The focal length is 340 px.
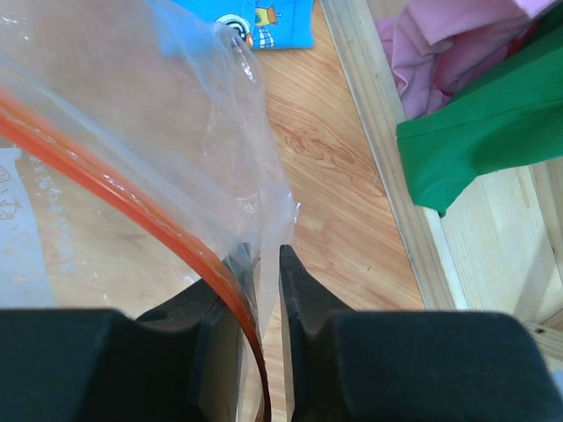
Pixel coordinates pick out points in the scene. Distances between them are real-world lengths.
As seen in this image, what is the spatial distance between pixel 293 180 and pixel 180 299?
279mm

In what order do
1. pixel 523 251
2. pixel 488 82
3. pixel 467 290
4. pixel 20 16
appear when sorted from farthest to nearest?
pixel 523 251 → pixel 467 290 → pixel 20 16 → pixel 488 82

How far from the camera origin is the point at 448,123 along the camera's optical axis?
0.777 ft

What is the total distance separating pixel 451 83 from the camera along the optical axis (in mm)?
366

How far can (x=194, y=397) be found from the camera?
60 millimetres

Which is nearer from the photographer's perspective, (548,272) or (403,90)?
(403,90)

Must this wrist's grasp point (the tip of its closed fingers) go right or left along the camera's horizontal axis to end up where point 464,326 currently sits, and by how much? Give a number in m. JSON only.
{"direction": "right", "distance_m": 0.024}

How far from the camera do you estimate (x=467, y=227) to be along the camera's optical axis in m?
0.426

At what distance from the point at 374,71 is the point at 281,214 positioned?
16.7 centimetres

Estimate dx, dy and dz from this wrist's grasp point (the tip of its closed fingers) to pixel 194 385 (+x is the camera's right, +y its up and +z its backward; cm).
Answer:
(-0.8, -1.1, 9.0)

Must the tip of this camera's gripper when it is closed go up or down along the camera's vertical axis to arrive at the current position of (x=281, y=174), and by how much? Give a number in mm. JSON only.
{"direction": "up", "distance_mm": 54}

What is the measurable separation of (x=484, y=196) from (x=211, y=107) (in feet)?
1.161

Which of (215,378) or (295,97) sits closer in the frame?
(215,378)

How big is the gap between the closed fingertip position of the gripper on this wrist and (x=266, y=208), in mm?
195

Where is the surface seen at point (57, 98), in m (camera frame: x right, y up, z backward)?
(-0.188, 0.093, -0.288)

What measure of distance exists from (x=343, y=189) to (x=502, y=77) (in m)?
0.196

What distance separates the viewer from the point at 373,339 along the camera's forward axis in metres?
0.032

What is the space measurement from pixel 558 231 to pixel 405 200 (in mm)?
262

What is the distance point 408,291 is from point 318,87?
0.845ft

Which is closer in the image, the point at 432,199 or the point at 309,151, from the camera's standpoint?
the point at 432,199

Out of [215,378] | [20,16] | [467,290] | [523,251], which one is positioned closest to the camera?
[215,378]

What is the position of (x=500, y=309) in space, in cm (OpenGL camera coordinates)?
(29.2, -13.3, -44.5)

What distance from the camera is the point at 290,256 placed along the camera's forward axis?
5.06 inches

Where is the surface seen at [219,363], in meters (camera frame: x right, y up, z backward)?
(-0.012, -0.032, -0.070)

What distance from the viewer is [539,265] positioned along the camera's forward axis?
0.467 meters

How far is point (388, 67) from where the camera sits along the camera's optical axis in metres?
0.330

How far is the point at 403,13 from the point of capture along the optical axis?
281mm
